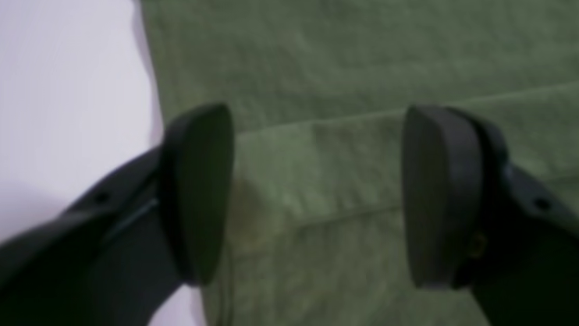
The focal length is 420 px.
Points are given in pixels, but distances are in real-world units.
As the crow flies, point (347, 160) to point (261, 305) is 74 millimeters.
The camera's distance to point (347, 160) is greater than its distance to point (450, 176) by 112 millimeters.
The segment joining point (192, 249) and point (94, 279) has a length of 24 millimeters.
